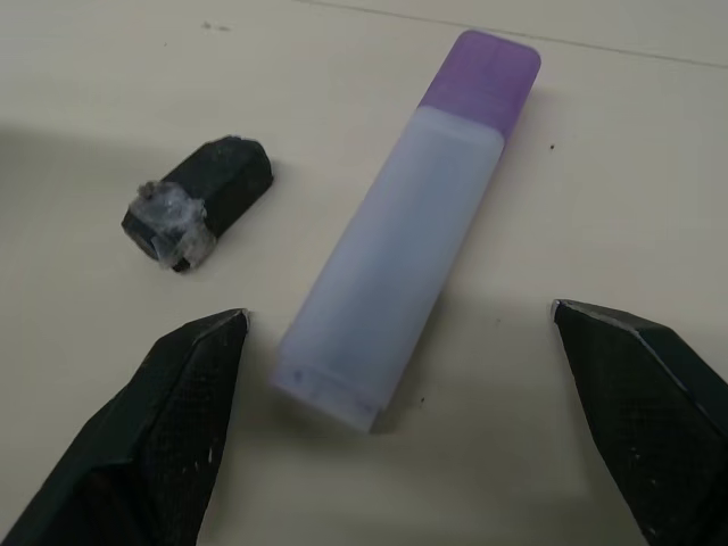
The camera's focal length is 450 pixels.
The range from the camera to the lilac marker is 9.6 centimetres.
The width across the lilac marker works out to 2.5 centimetres.
